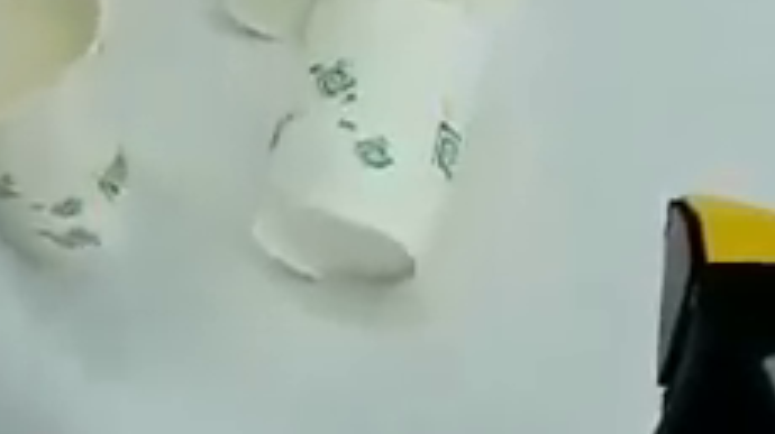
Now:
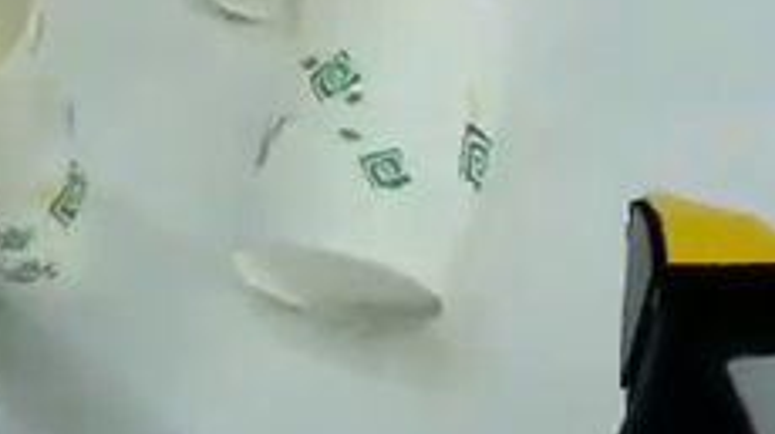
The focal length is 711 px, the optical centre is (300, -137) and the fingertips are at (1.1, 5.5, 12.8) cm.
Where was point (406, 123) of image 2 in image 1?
[392, 121]
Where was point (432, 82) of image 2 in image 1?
[416, 89]
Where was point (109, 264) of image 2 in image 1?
[146, 231]
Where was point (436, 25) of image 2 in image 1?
[421, 44]
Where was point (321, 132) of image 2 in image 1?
[323, 126]
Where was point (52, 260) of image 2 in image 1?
[95, 229]
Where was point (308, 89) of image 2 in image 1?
[313, 90]
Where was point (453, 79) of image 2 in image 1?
[433, 87]
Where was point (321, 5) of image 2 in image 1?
[325, 23]
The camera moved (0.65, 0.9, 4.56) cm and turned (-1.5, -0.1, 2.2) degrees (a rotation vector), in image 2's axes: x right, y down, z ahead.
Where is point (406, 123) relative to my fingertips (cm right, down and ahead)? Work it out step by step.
In image 1: (392, 121)
Lens distortion: too large to triangulate
Depth ≈ 15.5 cm
Right of the camera ≈ 2.4 cm
Down from the camera ≈ 6.0 cm
Offset = (right, down, depth) - fingertips = (2.4, 6.0, 15.5) - (1.1, 5.5, 12.8) = (1.3, 0.5, 2.7) cm
Between the fingers? no
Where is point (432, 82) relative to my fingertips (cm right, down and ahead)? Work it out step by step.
In image 1: (416, 89)
Lens distortion: too large to triangulate
Depth ≈ 16.4 cm
Right of the camera ≈ 3.2 cm
Down from the camera ≈ 5.3 cm
Offset = (right, down, depth) - fingertips = (3.2, 5.3, 16.4) - (1.1, 5.5, 12.8) = (2.1, -0.2, 3.6) cm
Between the fingers? no
